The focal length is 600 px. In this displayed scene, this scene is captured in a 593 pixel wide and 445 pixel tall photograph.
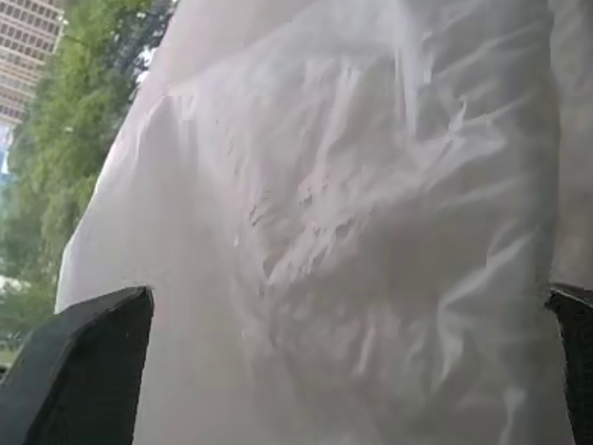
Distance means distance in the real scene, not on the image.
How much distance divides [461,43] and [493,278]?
0.119 ft

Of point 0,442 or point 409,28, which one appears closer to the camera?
point 0,442

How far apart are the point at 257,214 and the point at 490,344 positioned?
7.5cm

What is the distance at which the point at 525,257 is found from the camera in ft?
0.274

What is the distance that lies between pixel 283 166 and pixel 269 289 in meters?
0.029

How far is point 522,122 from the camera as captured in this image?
0.086 m

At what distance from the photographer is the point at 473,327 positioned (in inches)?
3.34

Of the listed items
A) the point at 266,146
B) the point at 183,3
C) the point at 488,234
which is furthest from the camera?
the point at 183,3

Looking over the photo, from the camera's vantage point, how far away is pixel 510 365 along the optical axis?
8.2cm

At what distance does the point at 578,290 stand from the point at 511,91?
3.0cm

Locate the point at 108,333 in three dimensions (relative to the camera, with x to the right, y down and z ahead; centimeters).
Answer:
(-2.5, 1.5, 7.8)

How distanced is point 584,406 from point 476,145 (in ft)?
0.130

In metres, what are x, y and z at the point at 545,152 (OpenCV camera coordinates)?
(0.035, -0.010, 0.085)

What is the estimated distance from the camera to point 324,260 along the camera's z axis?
0.118 metres

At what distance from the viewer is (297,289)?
126 millimetres

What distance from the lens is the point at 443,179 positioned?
93 mm

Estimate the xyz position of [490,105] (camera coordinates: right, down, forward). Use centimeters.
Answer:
(2.8, -1.7, 8.9)

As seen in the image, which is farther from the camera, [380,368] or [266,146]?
[266,146]

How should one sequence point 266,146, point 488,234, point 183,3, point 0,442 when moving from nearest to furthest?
point 0,442
point 488,234
point 266,146
point 183,3

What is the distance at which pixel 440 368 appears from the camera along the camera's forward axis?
8.7 centimetres

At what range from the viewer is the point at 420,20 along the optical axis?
10.1 cm
